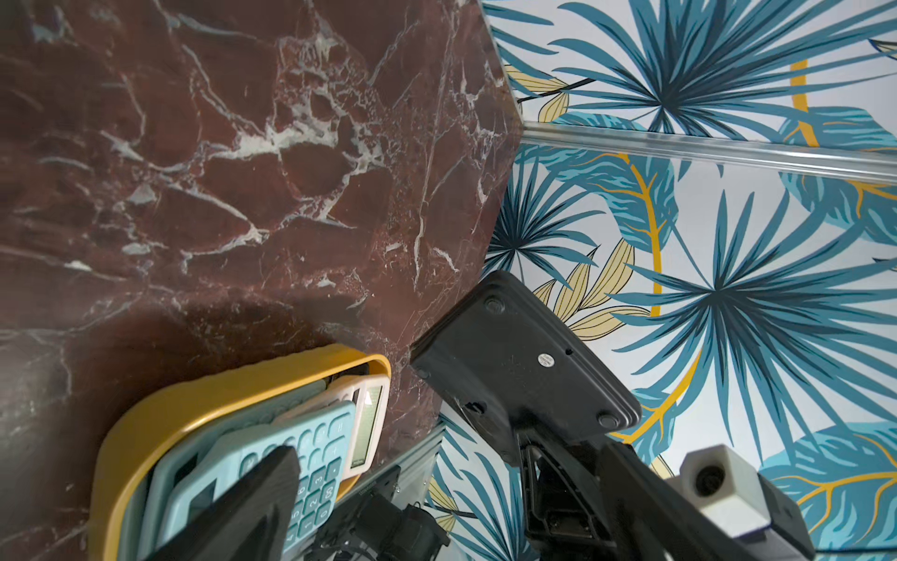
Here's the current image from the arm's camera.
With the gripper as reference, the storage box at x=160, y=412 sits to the left.
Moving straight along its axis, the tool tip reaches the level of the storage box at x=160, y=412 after 8cm.
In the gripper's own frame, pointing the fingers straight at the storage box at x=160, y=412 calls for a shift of 18cm left and 7cm down.
